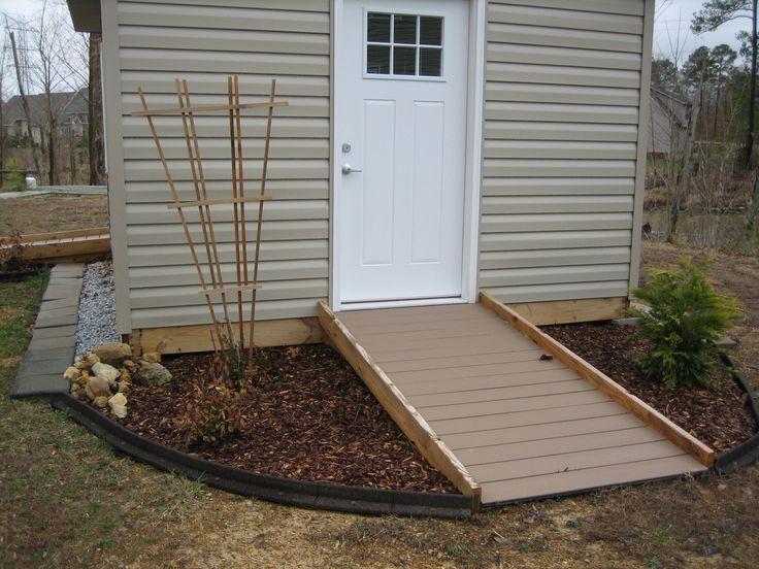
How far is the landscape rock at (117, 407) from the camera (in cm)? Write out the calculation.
Edges: (119, 392), (119, 419)
Physical span ≈ 14.8 cm
Apparent span = 419 − 392 = 27 px
Focal length ≈ 760 px
Depth = focal length × physical span ÷ apparent span = 760 × 14.8 ÷ 27 = 416.6 cm
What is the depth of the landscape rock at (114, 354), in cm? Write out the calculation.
Edges: (92, 350), (132, 356)
Physical span ≈ 25.2 cm
Apparent span = √((132 − 92)² + (356 − 350)²) = 40 px
Depth = focal length × physical span ÷ apparent span = 760 × 25.2 ÷ 40 = 478.8 cm
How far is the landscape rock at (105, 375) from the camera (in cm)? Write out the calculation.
Edges: (92, 365), (118, 379)
Physical span ≈ 17.3 cm
Apparent span = √((118 − 92)² + (379 − 365)²) = 30 px
Depth = focal length × physical span ÷ apparent span = 760 × 17.3 ÷ 30 = 438.3 cm
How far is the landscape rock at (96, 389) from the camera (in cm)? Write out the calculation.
Edges: (84, 387), (110, 387)
Physical span ≈ 14.4 cm
Apparent span = 110 − 84 = 26 px
Depth = focal length × physical span ÷ apparent span = 760 × 14.4 ÷ 26 = 420.9 cm
